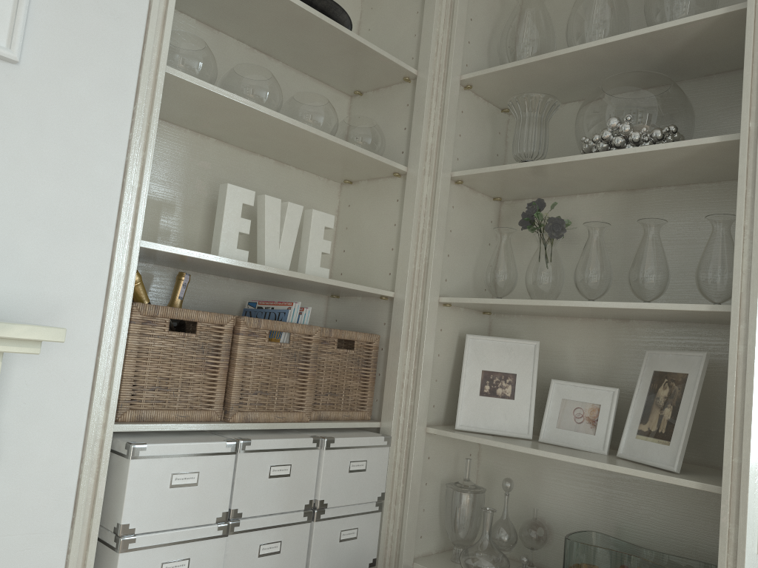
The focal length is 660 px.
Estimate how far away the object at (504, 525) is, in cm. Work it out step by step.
Edge pixels: (504, 478), (504, 553)
Actual span ≈ 23.7 cm
Span in pixels = 553 - 478 = 75 px
Distance from the camera = focal length * actual span / span in pixels = 660 * 23.7 / 75 = 208.6 cm
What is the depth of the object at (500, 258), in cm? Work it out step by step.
Edge pixels: (501, 227), (501, 298)
Actual span ≈ 23.3 cm
Span in pixels = 298 - 227 = 71 px
Distance from the camera = focal length * actual span / span in pixels = 660 * 23.3 / 71 = 216.6 cm
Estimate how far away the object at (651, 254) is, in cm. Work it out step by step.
Edge pixels: (648, 218), (648, 301)
Actual span ≈ 23.3 cm
Span in pixels = 301 - 218 = 83 px
Distance from the camera = focal length * actual span / span in pixels = 660 * 23.3 / 83 = 185.3 cm
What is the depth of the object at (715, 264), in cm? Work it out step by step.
Edge pixels: (717, 214), (713, 303)
Actual span ≈ 23.2 cm
Span in pixels = sqrt((717 - 713)^2 + (303 - 214)^2) = 89 px
Distance from the camera = focal length * actual span / span in pixels = 660 * 23.2 / 89 = 172.0 cm
